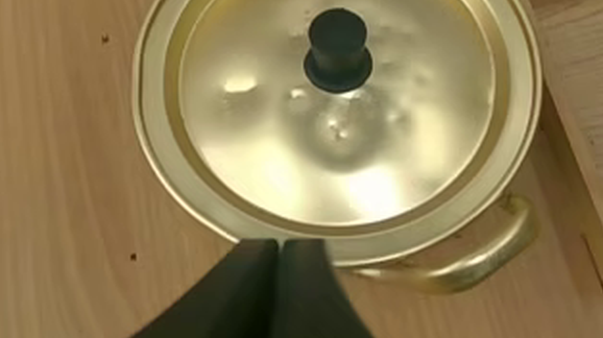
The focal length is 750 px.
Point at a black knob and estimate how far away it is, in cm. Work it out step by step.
Location: (340, 52)
Endpoints: (337, 8), (337, 93)
Size in the image = 93 − 8 = 85 px
True size ≈ 3.5 cm
Distance = focal length × true size / size in the image = 750 × 3.5 / 85 = 30.9 cm
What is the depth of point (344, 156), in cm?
29.6
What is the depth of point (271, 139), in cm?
30.0
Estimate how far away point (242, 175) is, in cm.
29.6
